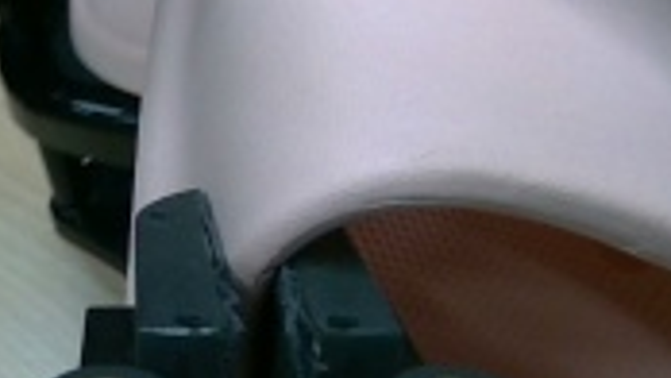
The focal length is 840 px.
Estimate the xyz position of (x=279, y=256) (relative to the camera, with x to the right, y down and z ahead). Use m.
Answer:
(-0.006, 0.007, 0.091)

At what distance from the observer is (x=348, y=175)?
88mm

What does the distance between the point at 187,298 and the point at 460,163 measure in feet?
0.10

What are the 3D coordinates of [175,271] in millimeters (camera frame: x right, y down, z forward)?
(-16, 8, 84)

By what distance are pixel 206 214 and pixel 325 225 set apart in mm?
16

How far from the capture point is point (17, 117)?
0.845ft

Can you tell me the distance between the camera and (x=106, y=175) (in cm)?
34.6

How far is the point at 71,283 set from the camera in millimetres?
328

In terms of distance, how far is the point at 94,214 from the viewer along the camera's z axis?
0.34m

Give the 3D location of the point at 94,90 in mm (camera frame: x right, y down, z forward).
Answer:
(-71, -29, 241)

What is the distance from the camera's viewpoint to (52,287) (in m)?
0.33

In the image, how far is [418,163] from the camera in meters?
0.09

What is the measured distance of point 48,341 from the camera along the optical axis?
309 millimetres

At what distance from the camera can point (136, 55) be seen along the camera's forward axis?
0.720ft
